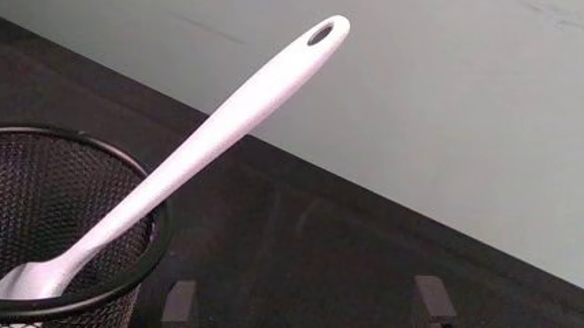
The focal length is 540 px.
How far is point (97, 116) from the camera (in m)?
0.398
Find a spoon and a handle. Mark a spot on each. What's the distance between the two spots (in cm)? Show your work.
Spoon: at (37, 280), depth ≈ 17.8 cm
Handle: at (301, 59), depth ≈ 17.4 cm
Difference in the image plane ≈ 11.4 cm
Depth difference = 17.8 - 17.4 = 0.4 cm
Distance = √(difference in the image plane² + depth difference²) = √(11.4² + 0.4²) = 11.4 cm
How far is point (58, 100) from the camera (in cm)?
40.1
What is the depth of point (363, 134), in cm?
75.5
